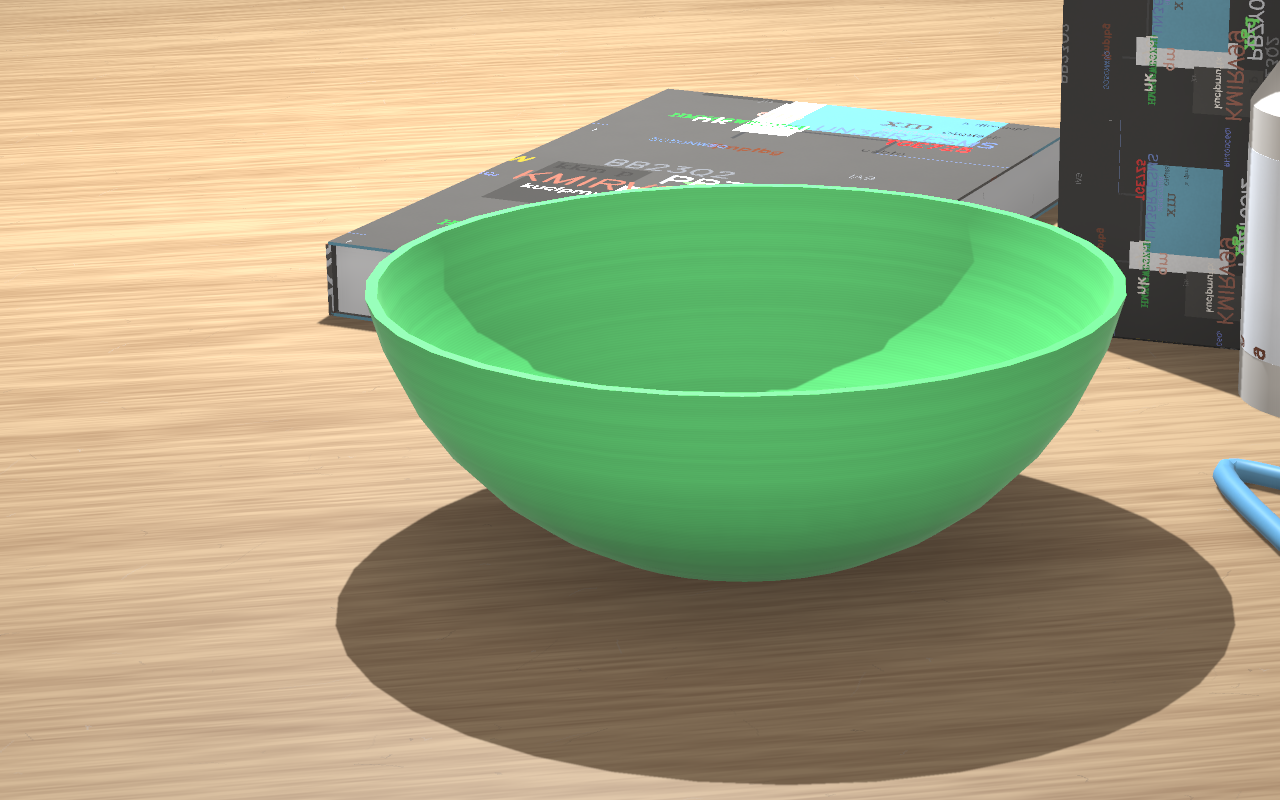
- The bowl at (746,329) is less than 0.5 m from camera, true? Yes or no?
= no
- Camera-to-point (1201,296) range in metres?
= 0.996
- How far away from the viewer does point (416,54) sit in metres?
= 1.414
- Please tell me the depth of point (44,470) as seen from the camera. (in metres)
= 0.909
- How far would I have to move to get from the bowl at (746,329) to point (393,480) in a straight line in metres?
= 0.109
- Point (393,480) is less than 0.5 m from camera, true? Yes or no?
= no
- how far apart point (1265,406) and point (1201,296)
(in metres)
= 0.065
